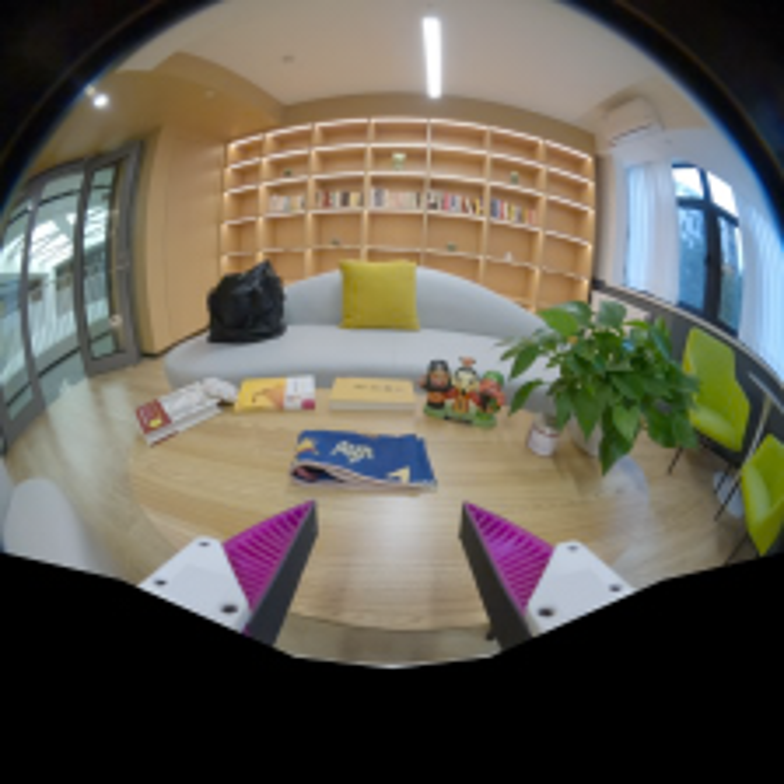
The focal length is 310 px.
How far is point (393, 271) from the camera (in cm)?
151.5
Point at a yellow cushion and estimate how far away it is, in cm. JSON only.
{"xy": [376, 295], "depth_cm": 151.7}
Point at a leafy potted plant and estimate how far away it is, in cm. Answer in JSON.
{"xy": [617, 376], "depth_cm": 41.7}
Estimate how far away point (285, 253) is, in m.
2.885
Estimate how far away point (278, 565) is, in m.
0.091
